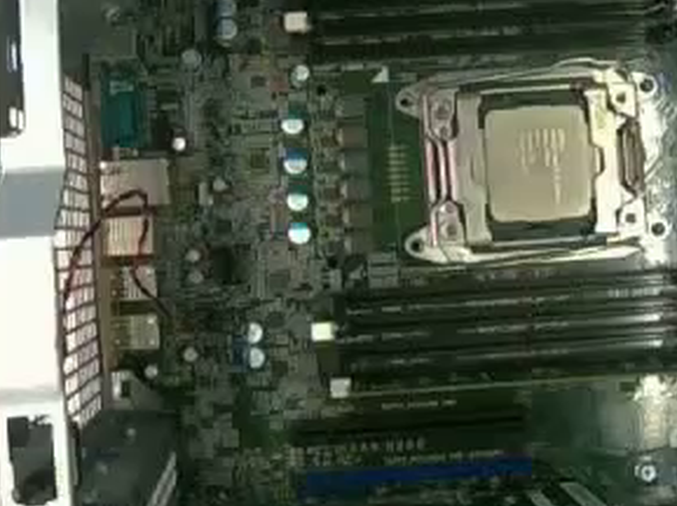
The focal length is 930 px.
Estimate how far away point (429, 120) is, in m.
0.356
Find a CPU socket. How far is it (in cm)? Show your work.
Pixel: (532, 151)
Opposite edges: (428, 167), (646, 156)
Size in pixels = sqrt((646 - 428)^2 + (167 - 156)^2) = 218 px
Actual size ≈ 8.5 cm
Depth = focal length * actual size / size in pixels = 930 * 8.5 / 218 = 36.3 cm
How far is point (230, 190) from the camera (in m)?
0.356
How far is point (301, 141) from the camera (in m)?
0.357
